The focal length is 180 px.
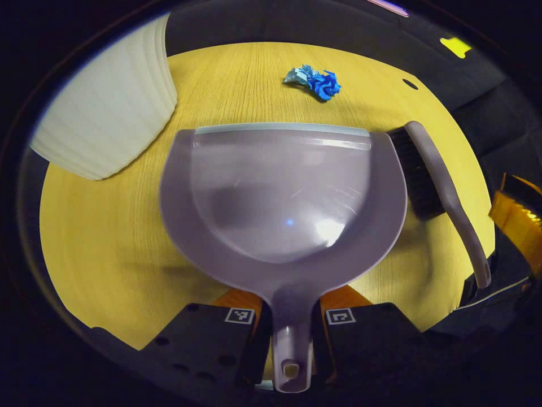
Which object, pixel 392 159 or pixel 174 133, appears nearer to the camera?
pixel 392 159

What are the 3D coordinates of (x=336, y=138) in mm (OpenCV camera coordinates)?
(64, -75, 163)

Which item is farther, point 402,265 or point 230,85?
point 230,85

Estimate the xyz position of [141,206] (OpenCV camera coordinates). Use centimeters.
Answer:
(-15.4, 0.3, 17.3)

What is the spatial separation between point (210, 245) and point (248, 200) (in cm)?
5.5

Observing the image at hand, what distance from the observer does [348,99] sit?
235 mm

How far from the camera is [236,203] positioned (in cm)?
16.0

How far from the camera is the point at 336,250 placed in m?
0.14

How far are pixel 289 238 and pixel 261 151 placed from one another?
3.76 inches

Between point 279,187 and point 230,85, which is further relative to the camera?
point 230,85

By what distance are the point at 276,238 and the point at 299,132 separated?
116 mm

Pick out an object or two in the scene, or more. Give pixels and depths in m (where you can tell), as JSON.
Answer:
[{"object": "dustpan", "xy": [282, 210], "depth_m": 0.158}, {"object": "desk", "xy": [98, 237]}, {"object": "trash", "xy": [315, 81], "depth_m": 0.211}]

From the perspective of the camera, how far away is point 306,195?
0.16 meters

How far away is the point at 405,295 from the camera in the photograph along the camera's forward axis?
6.06 inches

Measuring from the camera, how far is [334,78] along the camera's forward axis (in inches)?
8.05

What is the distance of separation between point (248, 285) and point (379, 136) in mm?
202

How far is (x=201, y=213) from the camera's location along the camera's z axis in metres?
0.16

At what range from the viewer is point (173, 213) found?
0.438 feet
